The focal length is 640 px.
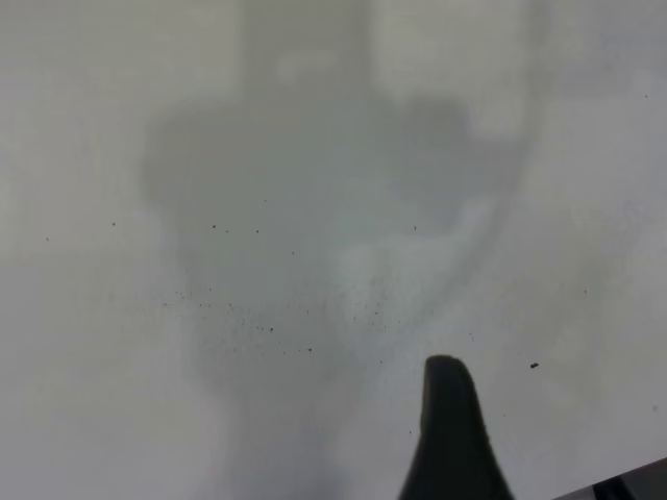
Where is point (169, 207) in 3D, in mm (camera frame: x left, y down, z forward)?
(71, -21, 264)

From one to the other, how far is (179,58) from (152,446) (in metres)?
0.181

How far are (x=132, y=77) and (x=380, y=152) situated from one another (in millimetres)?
100

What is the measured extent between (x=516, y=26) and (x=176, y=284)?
17.4 cm

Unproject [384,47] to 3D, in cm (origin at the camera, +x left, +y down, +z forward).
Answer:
(-1.7, -8.1, 24.7)

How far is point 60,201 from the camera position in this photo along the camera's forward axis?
0.848ft

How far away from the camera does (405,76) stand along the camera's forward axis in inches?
9.92

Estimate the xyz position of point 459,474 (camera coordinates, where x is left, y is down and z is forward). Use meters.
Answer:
(-0.016, 0.029, 0.087)

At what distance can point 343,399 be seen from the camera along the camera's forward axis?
30.9cm

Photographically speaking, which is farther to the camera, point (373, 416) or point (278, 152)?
point (373, 416)

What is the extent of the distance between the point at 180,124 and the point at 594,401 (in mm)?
238

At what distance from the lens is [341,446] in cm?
31.9

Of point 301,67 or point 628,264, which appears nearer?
point 301,67

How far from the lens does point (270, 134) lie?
0.256 meters

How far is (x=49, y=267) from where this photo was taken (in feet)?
0.882

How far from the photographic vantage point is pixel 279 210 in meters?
0.269

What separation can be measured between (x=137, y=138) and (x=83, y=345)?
0.098 metres

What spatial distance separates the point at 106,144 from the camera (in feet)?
0.825

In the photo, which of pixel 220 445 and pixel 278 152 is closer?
pixel 278 152

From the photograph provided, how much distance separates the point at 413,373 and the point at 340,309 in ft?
0.165

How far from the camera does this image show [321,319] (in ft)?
0.953
